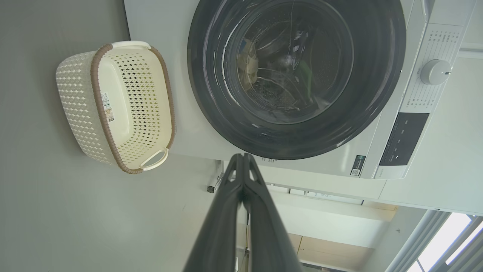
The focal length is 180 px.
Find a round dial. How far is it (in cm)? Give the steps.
Pixel: (433, 71)
Opposite edges: (432, 85), (437, 59)
Size in the image = sqrt((437 - 432)^2 + (85 - 59)^2) = 26 px
Actual size: about 5.4 cm
Depth = focal length * actual size / size in the image = 180 * 5.4 / 26 = 37.4 cm
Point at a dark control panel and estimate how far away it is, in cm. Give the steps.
Pixel: (403, 138)
Opposite edges: (393, 165), (414, 113)
Size in the image = sqrt((414 - 393)^2 + (165 - 113)^2) = 56 px
Actual size: about 14.4 cm
Depth = focal length * actual size / size in the image = 180 * 14.4 / 56 = 46.3 cm
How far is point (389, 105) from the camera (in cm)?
41.8
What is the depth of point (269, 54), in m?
0.48
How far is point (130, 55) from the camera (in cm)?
42.4
